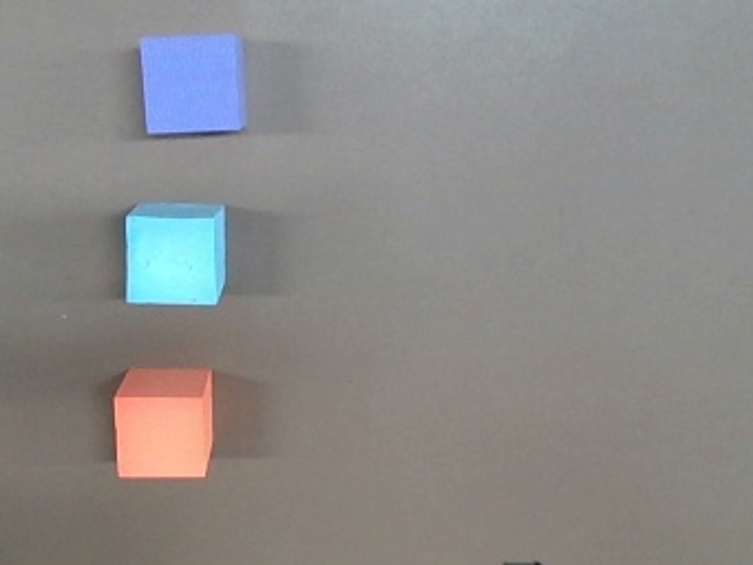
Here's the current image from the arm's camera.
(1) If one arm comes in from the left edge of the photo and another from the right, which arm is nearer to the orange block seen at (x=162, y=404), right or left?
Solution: left
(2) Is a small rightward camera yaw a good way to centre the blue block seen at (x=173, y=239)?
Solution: no
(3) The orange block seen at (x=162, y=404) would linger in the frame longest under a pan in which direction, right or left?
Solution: left
